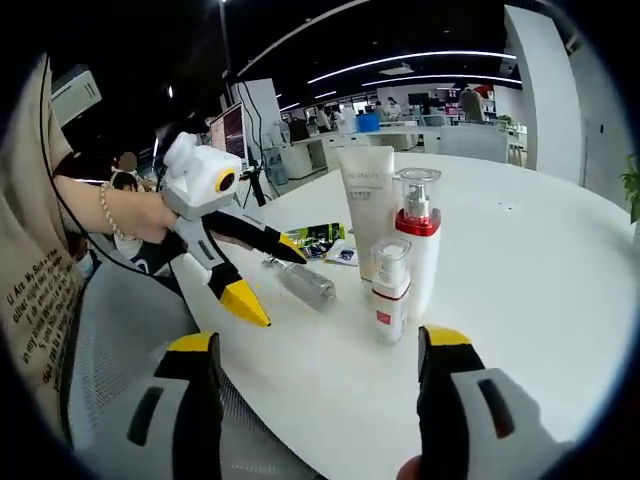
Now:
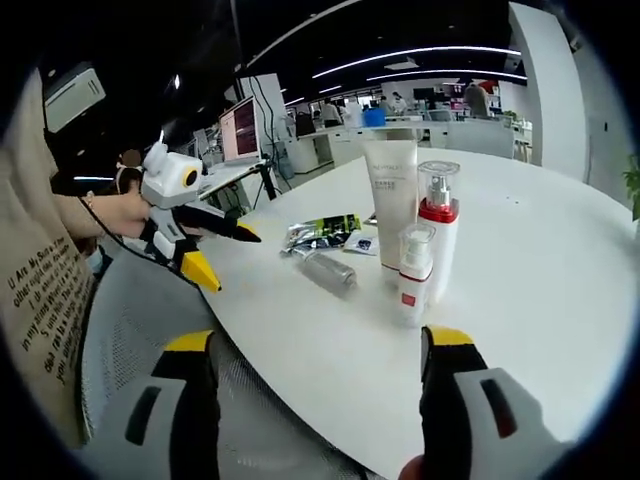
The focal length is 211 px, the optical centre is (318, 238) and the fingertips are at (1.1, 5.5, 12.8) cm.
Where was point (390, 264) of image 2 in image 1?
[369, 278]
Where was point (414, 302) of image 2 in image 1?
[389, 320]
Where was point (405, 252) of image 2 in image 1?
[378, 269]
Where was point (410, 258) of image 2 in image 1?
[383, 276]
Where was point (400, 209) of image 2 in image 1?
[377, 220]
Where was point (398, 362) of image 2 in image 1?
[379, 379]
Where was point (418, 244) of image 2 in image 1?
[391, 261]
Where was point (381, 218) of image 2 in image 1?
[357, 230]
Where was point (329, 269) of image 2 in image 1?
[308, 281]
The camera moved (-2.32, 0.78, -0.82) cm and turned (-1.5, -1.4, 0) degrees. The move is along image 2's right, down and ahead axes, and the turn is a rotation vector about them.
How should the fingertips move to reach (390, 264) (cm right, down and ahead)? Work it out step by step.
Match in image 1: (369, 278)
Lens distortion: too large to triangulate
Depth ~ 25.5 cm
Right of the camera ~ 9.1 cm
Down from the camera ~ 3.3 cm
Offset = (right, down, depth) - fingertips = (9.1, 3.3, 25.5) - (1.1, 5.5, 12.8) = (8.0, -2.2, 12.7) cm
Between the fingers? no
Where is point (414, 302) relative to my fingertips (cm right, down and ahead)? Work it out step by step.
Match in image 1: (389, 320)
Lens distortion: too large to triangulate
Depth ~ 18.2 cm
Right of the camera ~ 9.3 cm
Down from the camera ~ 6.2 cm
Offset = (right, down, depth) - fingertips = (9.3, 6.2, 18.2) - (1.1, 5.5, 12.8) = (8.2, 0.7, 5.4) cm
Between the fingers? no
